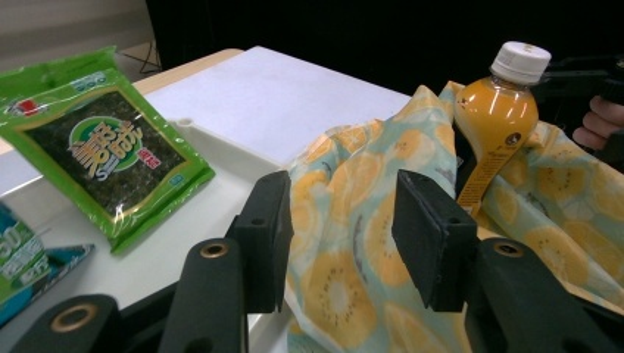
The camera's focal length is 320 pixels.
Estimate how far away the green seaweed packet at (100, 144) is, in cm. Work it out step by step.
Physical size ≈ 15.1 cm
Opposite edges: (35, 64), (161, 220)
Size in pixels = √((161 - 35)² + (220 - 64)²) = 201 px
Distance from the camera = focal length · physical size / size in pixels = 320 · 15.1 / 201 = 24.0 cm
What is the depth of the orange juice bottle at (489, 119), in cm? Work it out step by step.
Physical size ≈ 5.7 cm
Opposite edges: (456, 97), (523, 142)
Size in pixels = √((523 - 456)² + (142 - 97)²) = 81 px
Distance from the camera = focal length · physical size / size in pixels = 320 · 5.7 / 81 = 22.5 cm
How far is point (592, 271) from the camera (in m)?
0.211
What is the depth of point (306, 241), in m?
0.171
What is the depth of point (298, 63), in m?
0.564
